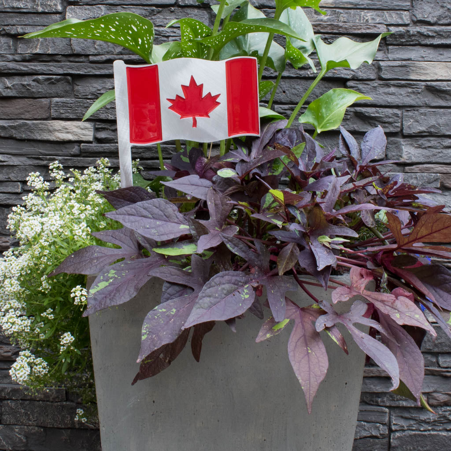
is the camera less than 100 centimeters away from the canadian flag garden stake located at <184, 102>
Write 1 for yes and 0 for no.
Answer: 1
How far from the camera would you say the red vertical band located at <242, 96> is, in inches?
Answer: around 25.6 inches
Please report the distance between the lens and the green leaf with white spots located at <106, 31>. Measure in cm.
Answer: around 65.7 centimeters
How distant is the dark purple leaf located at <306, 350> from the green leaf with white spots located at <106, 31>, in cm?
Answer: around 42.1 centimeters
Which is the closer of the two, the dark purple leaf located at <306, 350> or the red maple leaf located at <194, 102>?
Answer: the dark purple leaf
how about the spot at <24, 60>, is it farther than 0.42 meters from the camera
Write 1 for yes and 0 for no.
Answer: 1
